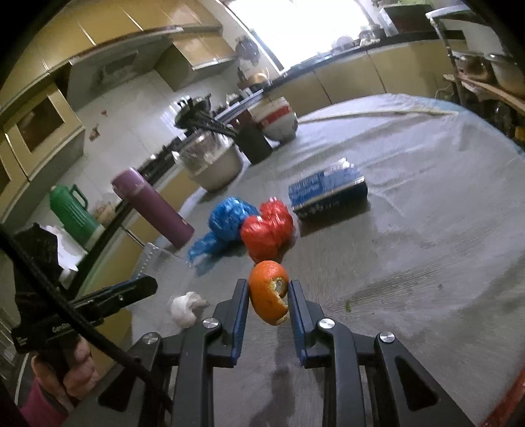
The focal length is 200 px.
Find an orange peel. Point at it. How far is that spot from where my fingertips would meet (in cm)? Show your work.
Where the fingertips would meet: at (267, 287), depth ≈ 12.9 cm
Orange peel: at (267, 292), depth ≈ 11.0 cm
Forward = object depth - fingertip depth = 11.0 - 12.9 = -1.9 cm
Right of the fingertips ≈ 0.0 cm
Down from the fingertips ≈ -0.2 cm
Straight-line distance = √(forward² + right² + down²) = √((-1.9)² + 0.0² + (-0.2)²) = 1.9 cm
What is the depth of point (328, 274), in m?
0.18
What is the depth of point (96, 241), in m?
0.48
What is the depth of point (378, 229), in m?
0.18
